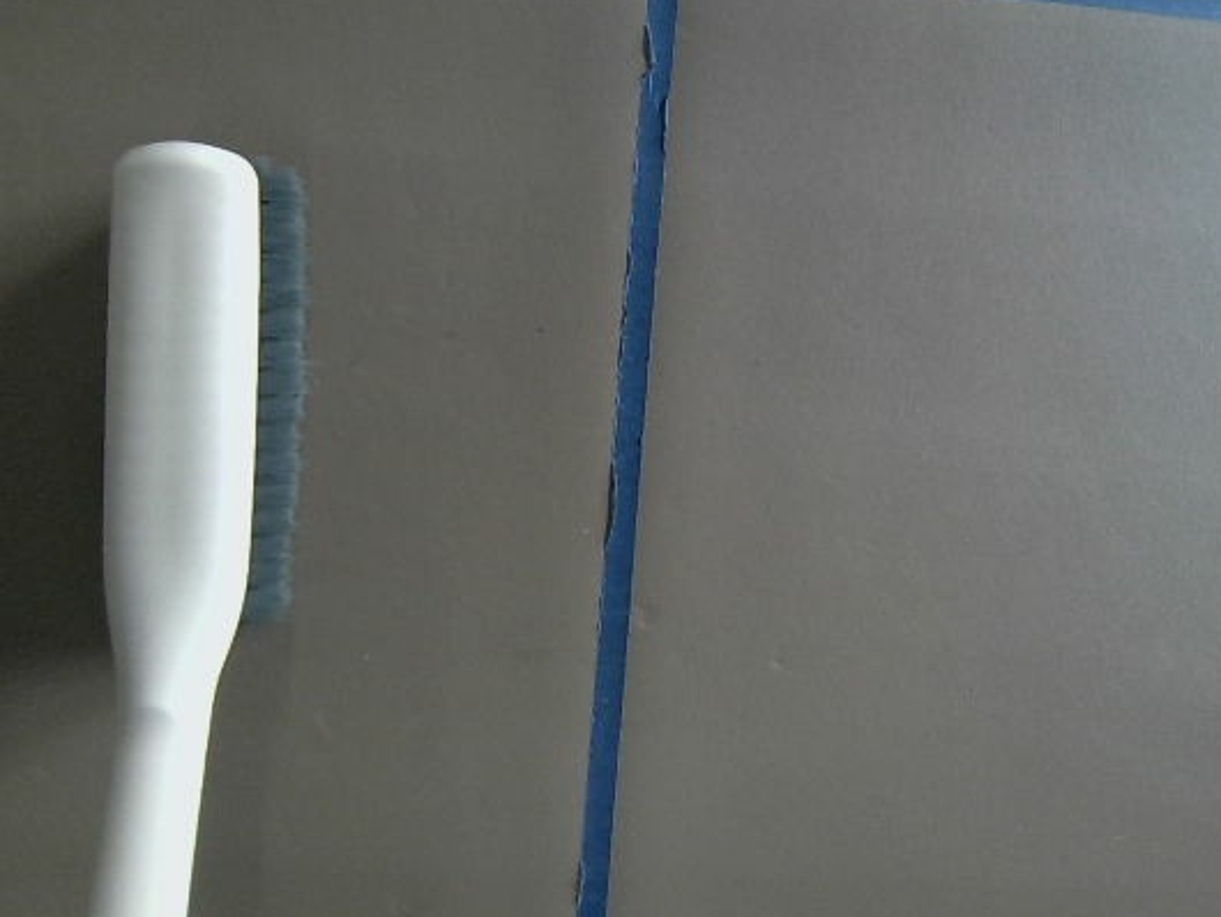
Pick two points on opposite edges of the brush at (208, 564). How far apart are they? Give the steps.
True size ≈ 5.8 cm
Opposite edges: (104, 561), (288, 568)
Size in the image = sqrt((288 - 104)^2 + (568 - 561)^2) = 184 px
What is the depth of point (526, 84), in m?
0.356
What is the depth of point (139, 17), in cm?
34.4
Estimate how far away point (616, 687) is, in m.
0.362
